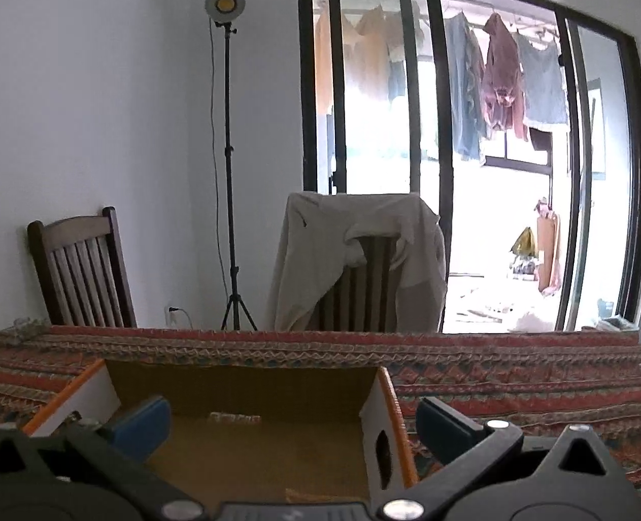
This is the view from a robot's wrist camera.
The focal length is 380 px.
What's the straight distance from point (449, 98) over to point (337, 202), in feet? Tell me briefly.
distance from point (449, 98) to point (337, 202) is roughly 3.9 feet
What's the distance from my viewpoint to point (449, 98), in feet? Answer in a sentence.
From where the picture was taken, point (449, 98) is about 6.1 feet away.
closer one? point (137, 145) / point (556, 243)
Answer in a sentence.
Point (137, 145) and point (556, 243) differ in depth, and the closer of them is point (137, 145).
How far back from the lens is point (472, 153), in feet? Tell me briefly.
The distance from the camera to point (472, 153) is 7.7 feet.
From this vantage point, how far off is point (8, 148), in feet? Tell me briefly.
The camera's distance to point (8, 148) comes out to 2.1 feet.
